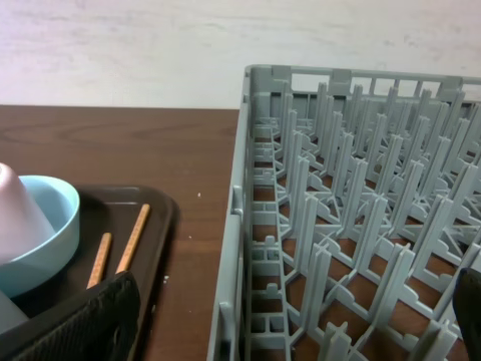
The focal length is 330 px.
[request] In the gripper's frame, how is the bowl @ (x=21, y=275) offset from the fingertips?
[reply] 20.4 cm left, then 9.7 cm down, then 11.9 cm forward.
